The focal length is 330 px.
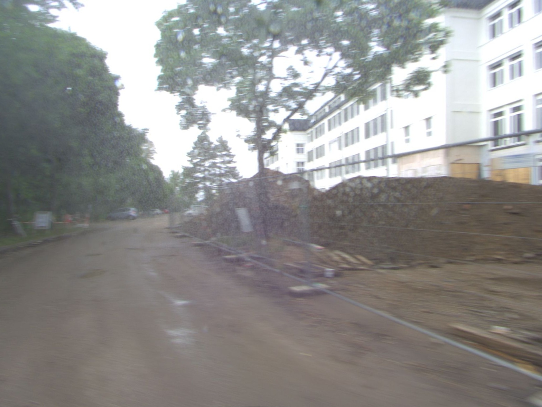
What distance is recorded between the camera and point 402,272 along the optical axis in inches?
282

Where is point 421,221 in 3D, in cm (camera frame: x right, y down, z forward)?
(429, 51, 978)

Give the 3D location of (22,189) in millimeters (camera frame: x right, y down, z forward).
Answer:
(-17509, -945, 22502)

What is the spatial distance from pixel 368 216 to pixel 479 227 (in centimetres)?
303

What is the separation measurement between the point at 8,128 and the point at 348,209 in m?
16.1

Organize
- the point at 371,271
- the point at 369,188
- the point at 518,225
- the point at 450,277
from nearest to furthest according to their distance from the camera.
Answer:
the point at 450,277, the point at 371,271, the point at 518,225, the point at 369,188

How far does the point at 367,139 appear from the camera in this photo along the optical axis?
4810cm

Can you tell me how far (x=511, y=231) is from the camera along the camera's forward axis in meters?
8.94

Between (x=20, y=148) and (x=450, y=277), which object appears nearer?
(x=450, y=277)

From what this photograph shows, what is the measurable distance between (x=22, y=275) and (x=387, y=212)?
32.4 ft

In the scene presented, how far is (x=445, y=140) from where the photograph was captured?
2870 cm

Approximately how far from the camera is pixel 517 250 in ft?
27.4

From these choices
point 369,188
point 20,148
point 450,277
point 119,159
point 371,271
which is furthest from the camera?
point 119,159

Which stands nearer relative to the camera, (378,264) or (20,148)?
(378,264)

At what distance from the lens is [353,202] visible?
12.1 metres

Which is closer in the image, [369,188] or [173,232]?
[369,188]

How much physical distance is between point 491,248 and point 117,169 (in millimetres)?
21548

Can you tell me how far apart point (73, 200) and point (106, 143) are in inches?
647

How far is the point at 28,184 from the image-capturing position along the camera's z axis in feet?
80.1

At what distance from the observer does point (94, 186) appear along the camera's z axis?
115 ft

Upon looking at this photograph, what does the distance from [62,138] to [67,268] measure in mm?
9785

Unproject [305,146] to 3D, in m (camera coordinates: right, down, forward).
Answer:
(7.32, -11.87, 73.22)

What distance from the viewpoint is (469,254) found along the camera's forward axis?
8.36m
